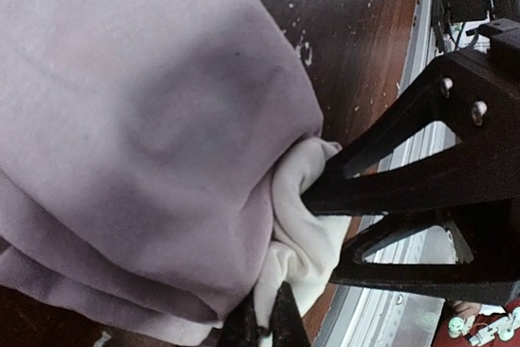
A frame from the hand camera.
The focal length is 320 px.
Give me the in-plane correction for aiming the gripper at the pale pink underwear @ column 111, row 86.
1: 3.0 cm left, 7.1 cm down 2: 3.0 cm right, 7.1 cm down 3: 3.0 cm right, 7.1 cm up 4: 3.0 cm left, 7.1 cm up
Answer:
4: 3.0 cm left, 7.1 cm up
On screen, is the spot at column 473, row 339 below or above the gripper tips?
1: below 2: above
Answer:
1: below
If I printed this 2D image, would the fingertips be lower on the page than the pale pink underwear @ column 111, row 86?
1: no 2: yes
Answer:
2: yes
